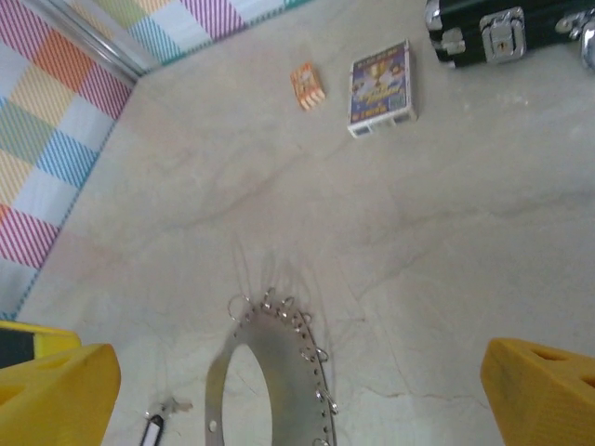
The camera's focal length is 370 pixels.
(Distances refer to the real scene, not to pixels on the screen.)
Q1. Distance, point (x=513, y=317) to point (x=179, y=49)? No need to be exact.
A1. 75 cm

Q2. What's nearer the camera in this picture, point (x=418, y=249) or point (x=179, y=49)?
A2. point (x=418, y=249)

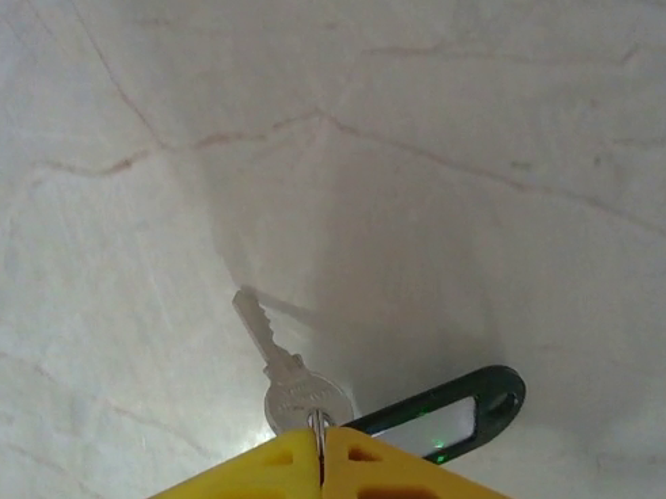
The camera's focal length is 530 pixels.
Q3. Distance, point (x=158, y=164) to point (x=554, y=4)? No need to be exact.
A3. 9 cm

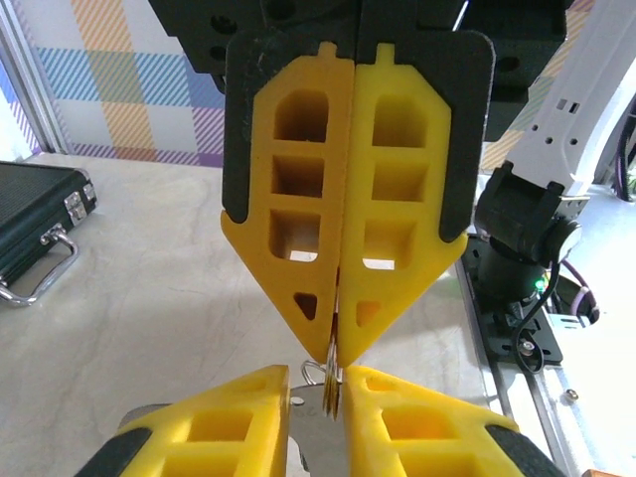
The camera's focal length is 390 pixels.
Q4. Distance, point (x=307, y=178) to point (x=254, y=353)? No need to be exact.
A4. 32 cm

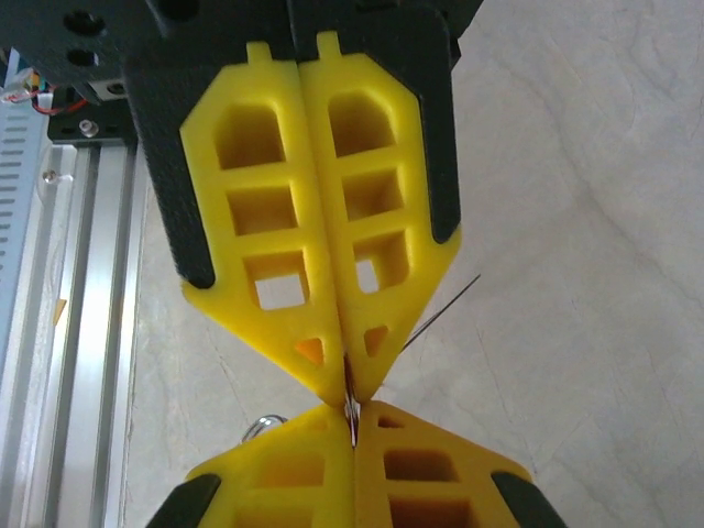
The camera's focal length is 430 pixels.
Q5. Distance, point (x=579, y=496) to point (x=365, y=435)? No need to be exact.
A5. 30 cm

